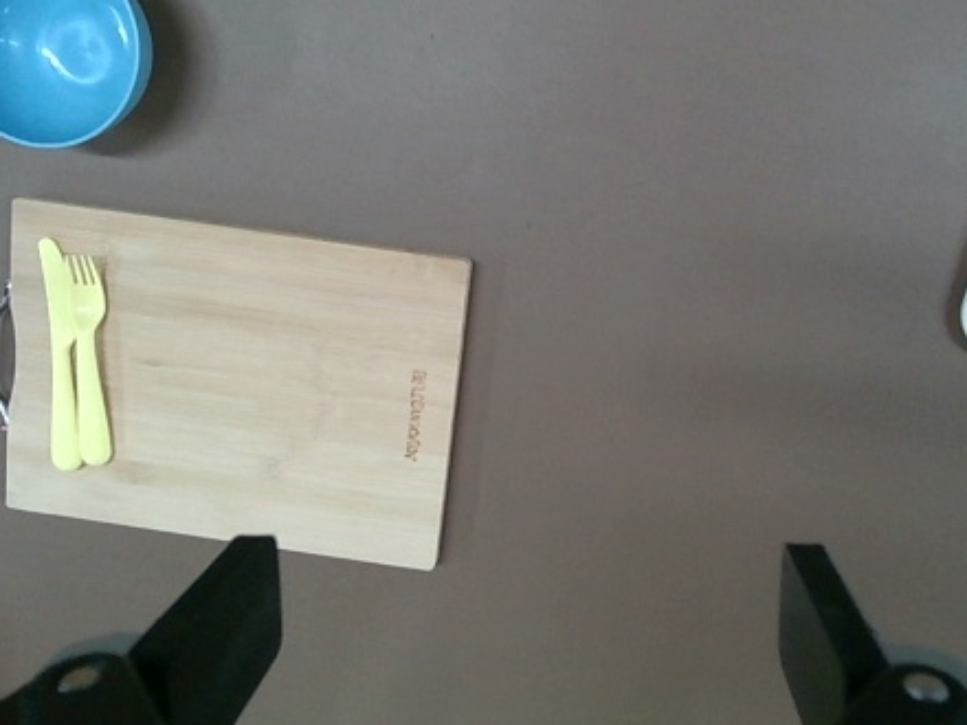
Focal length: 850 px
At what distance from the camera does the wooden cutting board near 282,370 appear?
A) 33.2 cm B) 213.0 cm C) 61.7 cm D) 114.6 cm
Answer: C)
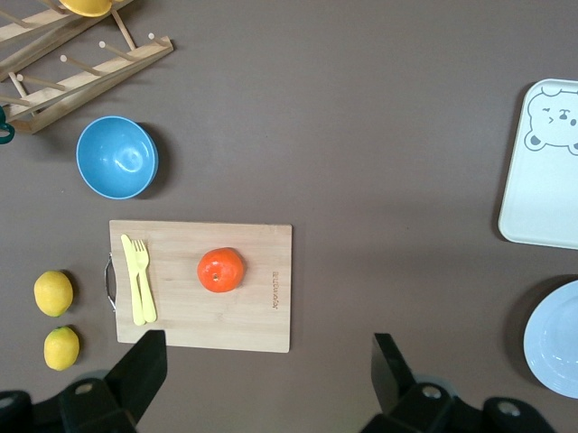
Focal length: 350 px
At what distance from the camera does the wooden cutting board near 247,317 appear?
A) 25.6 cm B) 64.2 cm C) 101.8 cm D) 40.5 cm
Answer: B)
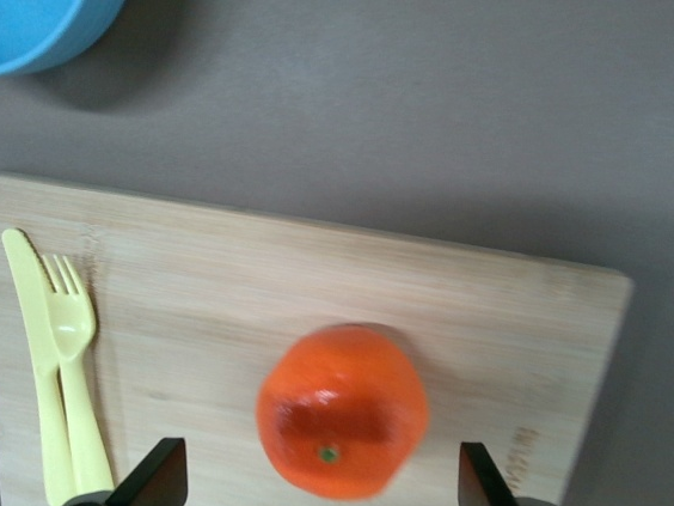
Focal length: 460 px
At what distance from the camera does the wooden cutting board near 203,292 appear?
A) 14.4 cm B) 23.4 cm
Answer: B)
